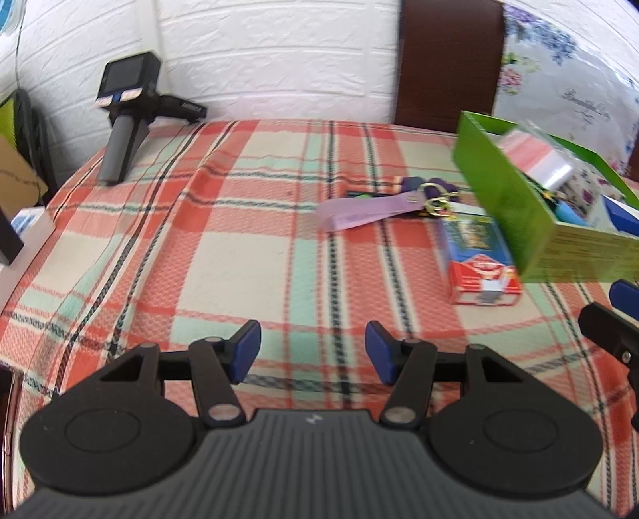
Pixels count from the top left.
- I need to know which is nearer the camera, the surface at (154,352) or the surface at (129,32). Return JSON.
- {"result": "surface at (154,352)"}
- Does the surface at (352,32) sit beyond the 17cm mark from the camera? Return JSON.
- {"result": true}
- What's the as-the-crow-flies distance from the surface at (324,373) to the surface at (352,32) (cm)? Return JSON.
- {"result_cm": 43.6}
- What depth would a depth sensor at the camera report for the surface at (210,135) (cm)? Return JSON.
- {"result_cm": 38.0}
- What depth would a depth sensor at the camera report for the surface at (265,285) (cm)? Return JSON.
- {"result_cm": 20.8}
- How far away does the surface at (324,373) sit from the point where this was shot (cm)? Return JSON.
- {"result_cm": 16.7}
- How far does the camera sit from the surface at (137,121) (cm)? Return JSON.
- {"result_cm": 32.2}
